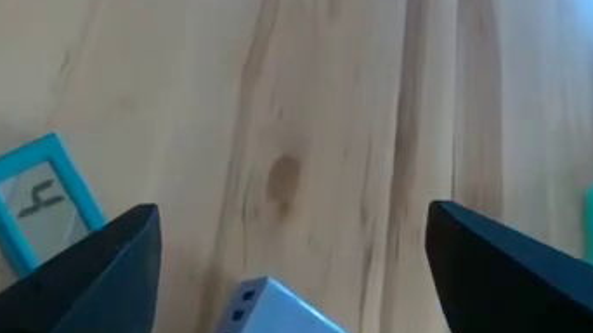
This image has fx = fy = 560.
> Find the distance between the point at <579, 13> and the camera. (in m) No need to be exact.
~0.48 meters
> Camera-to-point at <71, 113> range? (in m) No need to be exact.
~0.23 meters
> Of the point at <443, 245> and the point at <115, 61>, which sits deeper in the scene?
The point at <115, 61>
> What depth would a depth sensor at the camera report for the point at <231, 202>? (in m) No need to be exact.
~0.26 meters
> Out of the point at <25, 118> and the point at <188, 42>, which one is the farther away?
The point at <188, 42>
